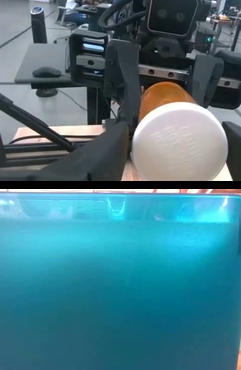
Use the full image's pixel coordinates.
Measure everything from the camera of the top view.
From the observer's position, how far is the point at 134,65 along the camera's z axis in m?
0.173

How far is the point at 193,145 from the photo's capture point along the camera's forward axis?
0.295ft

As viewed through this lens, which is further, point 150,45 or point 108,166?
point 150,45

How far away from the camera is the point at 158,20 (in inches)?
8.06

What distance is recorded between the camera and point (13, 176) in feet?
0.124

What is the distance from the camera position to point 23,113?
1.783 feet

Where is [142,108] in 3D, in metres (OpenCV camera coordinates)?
(0.015, 0.012, 0.133)

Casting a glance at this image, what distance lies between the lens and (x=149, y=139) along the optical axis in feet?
0.305

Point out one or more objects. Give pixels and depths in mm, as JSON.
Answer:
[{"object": "round white cap", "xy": [179, 146], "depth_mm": 91}]

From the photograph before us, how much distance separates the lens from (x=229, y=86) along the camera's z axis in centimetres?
21.5

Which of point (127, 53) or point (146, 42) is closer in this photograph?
point (127, 53)

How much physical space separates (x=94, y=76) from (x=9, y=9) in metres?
6.020

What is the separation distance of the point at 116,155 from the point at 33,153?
634 millimetres

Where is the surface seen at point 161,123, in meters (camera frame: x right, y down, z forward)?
(0.019, 0.015, 0.091)

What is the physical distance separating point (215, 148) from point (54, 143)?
56.7cm

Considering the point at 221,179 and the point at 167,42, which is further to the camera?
the point at 221,179

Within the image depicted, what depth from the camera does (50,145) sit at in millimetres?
644

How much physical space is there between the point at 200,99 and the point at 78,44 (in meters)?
0.135
